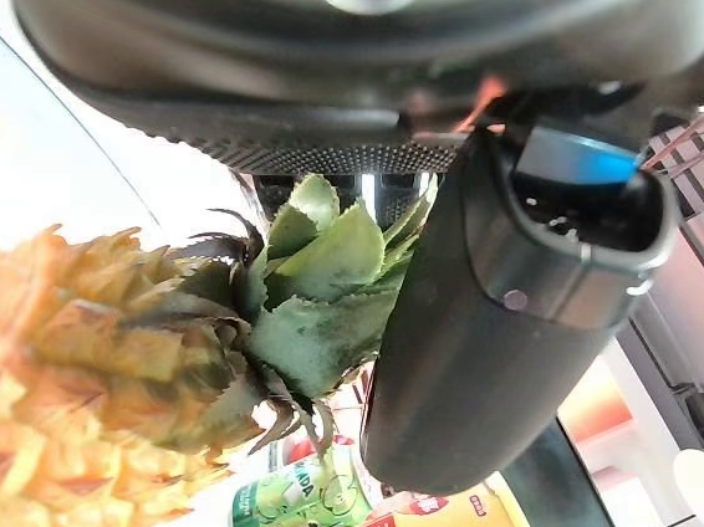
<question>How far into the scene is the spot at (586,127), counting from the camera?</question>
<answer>52 mm.</answer>
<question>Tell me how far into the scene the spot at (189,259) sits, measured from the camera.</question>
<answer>88 mm.</answer>
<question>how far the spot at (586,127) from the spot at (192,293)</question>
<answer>79 mm.</answer>
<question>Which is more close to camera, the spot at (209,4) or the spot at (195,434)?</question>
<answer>The spot at (209,4).</answer>
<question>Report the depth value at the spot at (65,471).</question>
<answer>71 mm.</answer>
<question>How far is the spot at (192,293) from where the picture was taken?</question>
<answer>85 mm.</answer>
